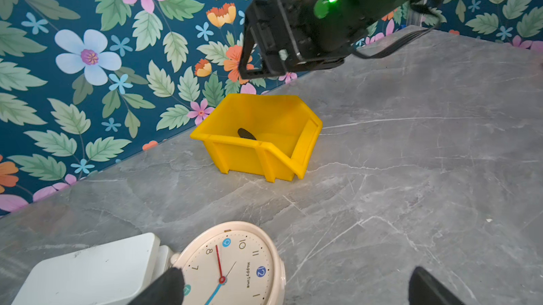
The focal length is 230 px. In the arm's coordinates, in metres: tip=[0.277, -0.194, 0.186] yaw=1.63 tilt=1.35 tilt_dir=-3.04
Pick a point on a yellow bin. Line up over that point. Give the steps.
Yellow bin: at (277, 118)
Spot straight below the gripper: below the image
Error right in the image ~ -0.061 m
Error up in the image ~ 0.330 m
Image right, in the arm's axes = (cos(yaw), sin(yaw)) = (cos(1.63), sin(1.63)) = (-0.059, 0.998)
Image up, in the arm's axes = (-sin(yaw), cos(yaw)) = (-0.998, -0.059)
Move = error right * image right + error up * image up = -0.061 * (-0.059, 0.998) + 0.330 * (-0.998, -0.059) = (-0.326, -0.080) m
New position = tip + move = (0.277, -0.194) + (-0.326, -0.080) = (-0.049, -0.274) m
Distance to move = sqrt((-0.326)**2 + (-0.080)**2) = 0.336 m
Lined up before moving (within 0.02 m)? 0.336 >= 0.02, so no
